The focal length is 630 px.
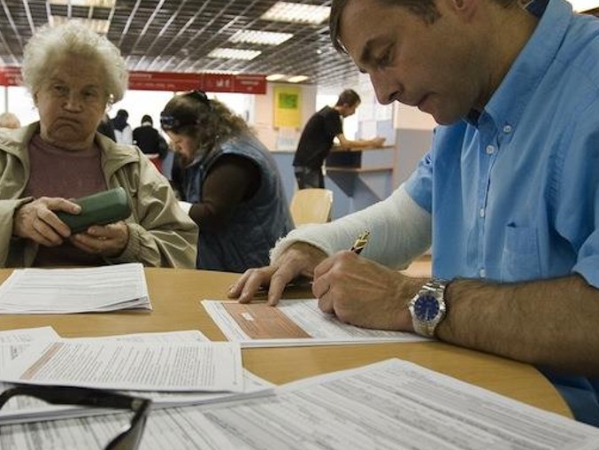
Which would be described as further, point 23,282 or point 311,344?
point 23,282

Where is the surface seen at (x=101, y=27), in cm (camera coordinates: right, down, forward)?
(-332, -329, 1042)

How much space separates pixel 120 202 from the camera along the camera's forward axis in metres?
1.45

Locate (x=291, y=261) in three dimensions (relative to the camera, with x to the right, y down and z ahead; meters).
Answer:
(-0.02, 0.07, 1.19)

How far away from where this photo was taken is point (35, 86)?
1925 mm

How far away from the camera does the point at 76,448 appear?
0.50 metres

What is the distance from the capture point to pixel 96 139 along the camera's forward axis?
1997 mm

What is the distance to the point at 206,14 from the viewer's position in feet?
30.9

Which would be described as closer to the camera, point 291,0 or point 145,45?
point 291,0

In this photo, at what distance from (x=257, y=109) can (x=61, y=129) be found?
50.4 ft

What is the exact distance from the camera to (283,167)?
7.30 metres

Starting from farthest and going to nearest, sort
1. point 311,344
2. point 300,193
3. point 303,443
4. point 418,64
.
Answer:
point 300,193 > point 418,64 > point 311,344 > point 303,443

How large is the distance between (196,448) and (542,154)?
69 centimetres

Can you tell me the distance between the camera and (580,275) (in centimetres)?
79

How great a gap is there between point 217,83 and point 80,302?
42.0 ft

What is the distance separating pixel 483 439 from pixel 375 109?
859 cm

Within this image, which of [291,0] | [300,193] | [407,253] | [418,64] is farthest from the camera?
[291,0]

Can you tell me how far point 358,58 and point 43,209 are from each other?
815 mm

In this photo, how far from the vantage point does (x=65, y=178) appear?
1865 millimetres

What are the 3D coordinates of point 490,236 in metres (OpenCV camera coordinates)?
(0.32, 0.02, 1.07)

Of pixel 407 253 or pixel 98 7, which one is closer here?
pixel 407 253

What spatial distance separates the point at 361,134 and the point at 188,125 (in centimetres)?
770

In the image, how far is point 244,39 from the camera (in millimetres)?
11403
